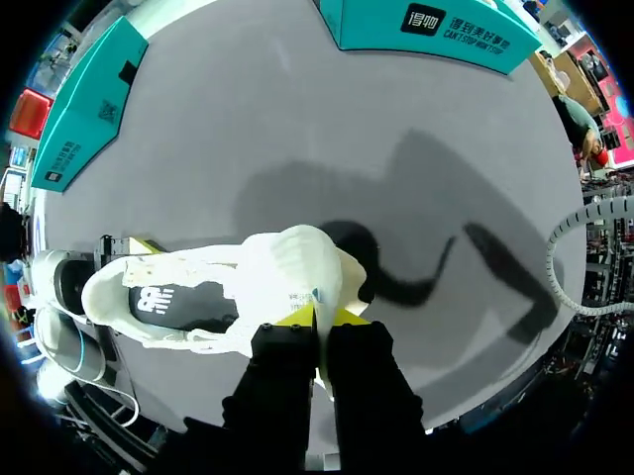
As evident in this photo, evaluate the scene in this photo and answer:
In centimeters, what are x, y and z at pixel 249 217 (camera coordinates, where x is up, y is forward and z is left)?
(1.1, 20.7, 7.4)

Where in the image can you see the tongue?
[297,268]

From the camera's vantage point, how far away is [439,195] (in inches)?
8.04

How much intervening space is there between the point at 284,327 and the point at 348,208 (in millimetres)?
142

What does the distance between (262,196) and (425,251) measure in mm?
181

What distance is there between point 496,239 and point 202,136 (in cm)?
39.4

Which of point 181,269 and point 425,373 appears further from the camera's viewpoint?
point 425,373

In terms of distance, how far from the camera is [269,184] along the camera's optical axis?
20.7 cm

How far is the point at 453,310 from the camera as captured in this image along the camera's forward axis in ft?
0.657

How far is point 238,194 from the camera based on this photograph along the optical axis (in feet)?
0.682

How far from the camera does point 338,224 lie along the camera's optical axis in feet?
0.674

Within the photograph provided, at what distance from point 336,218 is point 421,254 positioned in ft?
0.324

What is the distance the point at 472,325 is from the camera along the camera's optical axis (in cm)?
19.9

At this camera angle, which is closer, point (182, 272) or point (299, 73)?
point (182, 272)

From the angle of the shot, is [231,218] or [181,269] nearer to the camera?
[181,269]

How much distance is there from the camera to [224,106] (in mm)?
210

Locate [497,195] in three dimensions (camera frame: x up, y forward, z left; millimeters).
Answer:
(43, 203, -233)

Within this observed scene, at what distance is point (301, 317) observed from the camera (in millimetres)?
98
